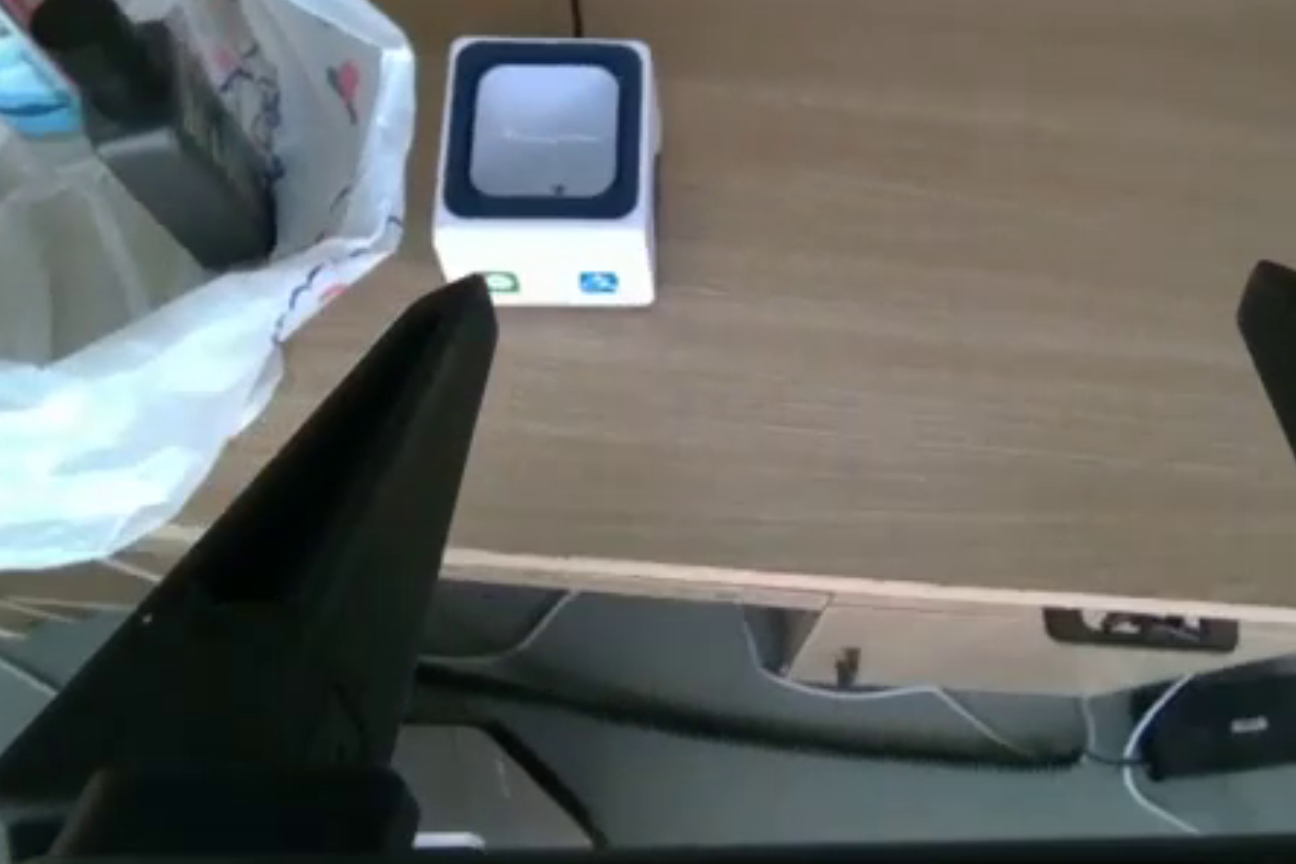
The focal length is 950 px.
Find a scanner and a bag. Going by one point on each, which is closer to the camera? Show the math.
Scanner: pixel (547, 162), depth ≈ 43.3 cm
Bag: pixel (121, 383), depth ≈ 35.3 cm
Compare the depths: 35.3 < 43.3
Closer to the camera: bag
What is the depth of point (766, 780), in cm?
109.4
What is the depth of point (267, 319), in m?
0.381
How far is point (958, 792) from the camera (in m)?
1.113
